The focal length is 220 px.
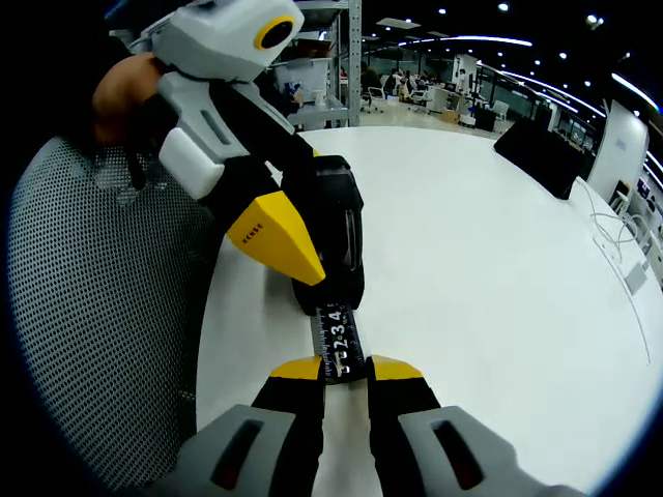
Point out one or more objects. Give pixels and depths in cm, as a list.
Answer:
- black tape measure (334, 233): 12.0 cm

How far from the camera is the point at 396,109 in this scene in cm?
338.3

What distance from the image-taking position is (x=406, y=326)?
0.139 m

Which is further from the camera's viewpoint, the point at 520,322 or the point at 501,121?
the point at 501,121

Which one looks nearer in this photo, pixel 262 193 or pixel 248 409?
pixel 248 409

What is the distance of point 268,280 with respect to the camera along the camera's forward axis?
6.62 inches

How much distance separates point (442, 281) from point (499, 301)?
0.184ft

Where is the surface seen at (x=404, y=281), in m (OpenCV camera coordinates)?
(0.050, 0.021, 0.164)

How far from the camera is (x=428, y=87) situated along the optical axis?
10.492ft

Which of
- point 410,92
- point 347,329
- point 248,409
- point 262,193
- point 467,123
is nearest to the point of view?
point 248,409

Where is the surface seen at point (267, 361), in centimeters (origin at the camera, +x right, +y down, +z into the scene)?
(-4.6, 6.9, 12.4)

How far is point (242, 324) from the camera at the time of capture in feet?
0.464

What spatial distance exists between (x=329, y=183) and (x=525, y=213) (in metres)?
0.297

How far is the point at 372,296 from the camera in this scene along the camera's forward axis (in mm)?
156

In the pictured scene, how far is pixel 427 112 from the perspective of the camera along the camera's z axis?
135.47 inches

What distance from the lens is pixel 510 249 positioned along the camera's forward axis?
0.184 metres

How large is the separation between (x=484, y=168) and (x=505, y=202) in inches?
4.63
